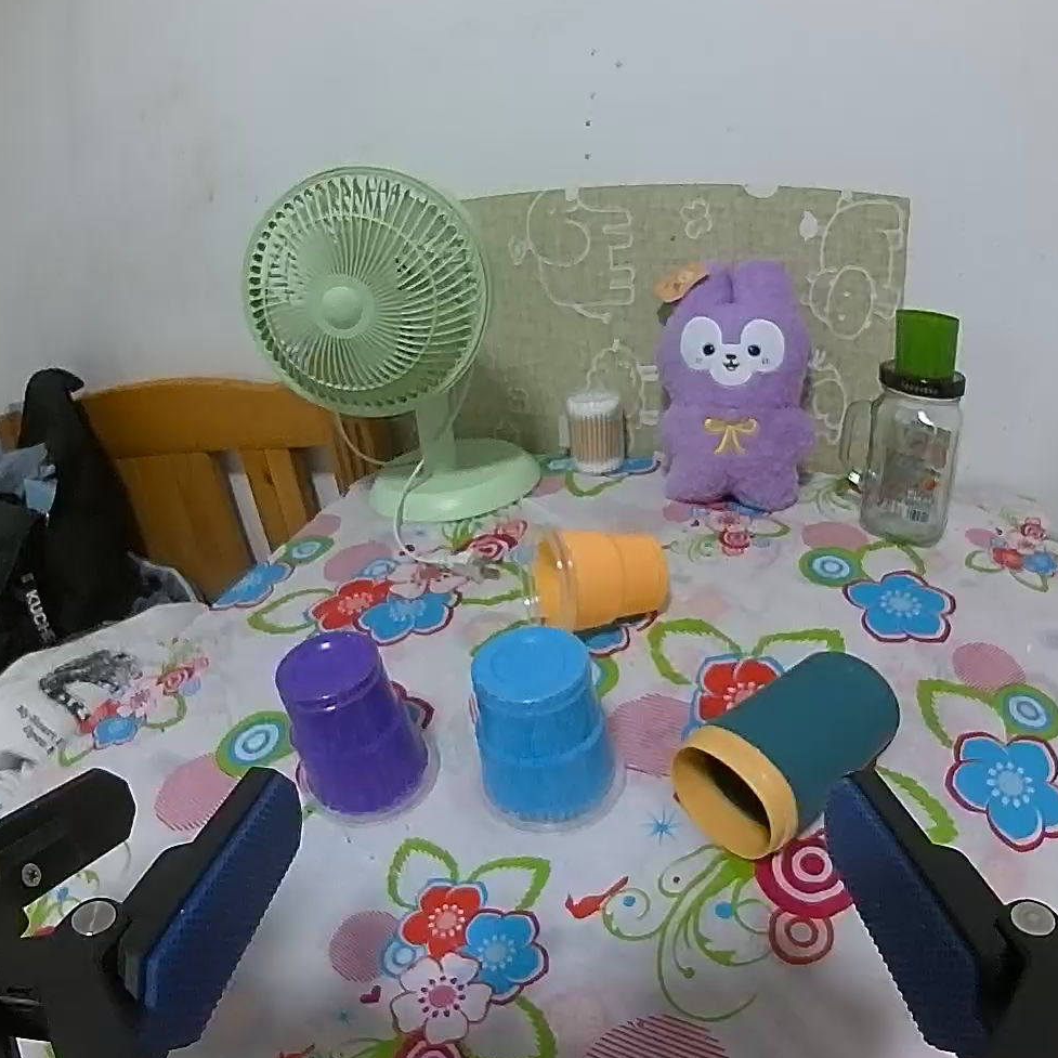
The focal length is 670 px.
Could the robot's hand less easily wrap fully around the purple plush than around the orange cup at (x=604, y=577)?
yes
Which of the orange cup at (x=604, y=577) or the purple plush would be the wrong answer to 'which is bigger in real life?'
the orange cup
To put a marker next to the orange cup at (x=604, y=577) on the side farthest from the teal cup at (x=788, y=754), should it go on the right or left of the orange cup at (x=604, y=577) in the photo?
left
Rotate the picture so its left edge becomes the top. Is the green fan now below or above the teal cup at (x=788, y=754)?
above
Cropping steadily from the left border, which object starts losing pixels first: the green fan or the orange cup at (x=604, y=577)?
the green fan
